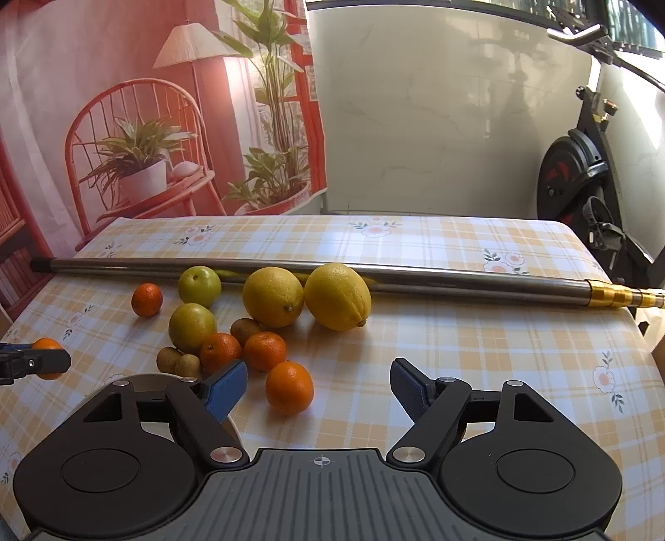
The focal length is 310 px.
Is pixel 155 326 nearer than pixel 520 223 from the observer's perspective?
Yes

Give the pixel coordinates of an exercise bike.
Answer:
(582, 174)

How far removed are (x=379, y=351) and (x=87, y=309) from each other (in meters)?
0.398

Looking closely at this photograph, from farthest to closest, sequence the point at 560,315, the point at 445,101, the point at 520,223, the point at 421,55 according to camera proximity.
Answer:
the point at 445,101 > the point at 421,55 > the point at 520,223 > the point at 560,315

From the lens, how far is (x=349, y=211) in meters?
1.443

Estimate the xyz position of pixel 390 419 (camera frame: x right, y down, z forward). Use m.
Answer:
(0.054, 0.095, 0.212)

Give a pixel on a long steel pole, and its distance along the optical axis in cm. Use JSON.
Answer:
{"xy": [415, 279], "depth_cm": 29.3}

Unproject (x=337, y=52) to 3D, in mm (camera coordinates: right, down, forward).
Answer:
(77, -970, 992)

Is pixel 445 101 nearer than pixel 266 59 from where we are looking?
No

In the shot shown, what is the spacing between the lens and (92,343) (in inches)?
11.94

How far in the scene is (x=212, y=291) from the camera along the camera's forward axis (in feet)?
1.030

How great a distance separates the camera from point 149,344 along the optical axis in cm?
29.7

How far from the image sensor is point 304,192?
1168 mm

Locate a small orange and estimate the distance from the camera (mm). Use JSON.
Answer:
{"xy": [290, 387], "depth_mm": 213}

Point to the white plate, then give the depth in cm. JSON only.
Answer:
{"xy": [143, 380], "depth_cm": 22.9}

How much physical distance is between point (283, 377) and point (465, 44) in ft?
4.558

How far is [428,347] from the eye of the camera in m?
0.257

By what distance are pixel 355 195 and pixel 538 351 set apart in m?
1.258

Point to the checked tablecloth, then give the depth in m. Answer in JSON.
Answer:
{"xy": [498, 353], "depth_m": 0.237}

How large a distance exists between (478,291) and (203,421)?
11.18 inches

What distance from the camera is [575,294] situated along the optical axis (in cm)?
24.8

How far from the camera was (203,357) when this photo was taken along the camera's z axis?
0.250 m
